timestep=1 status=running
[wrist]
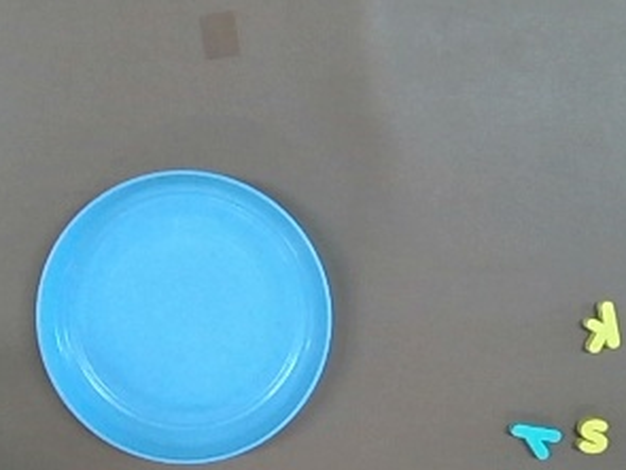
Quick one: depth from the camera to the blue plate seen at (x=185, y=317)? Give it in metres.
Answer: 0.567m
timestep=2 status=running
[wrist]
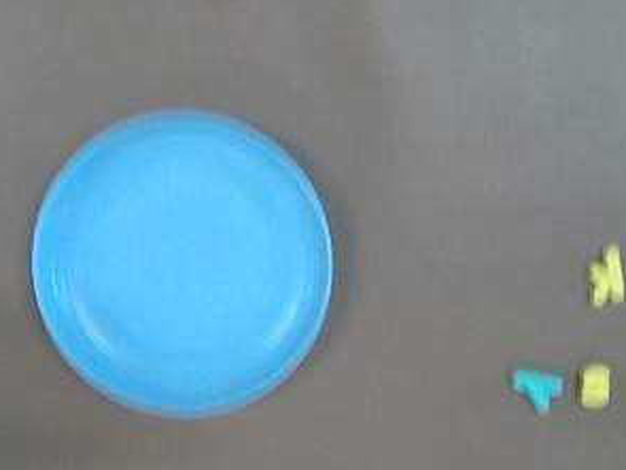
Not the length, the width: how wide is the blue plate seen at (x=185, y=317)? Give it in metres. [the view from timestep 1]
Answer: 0.198m
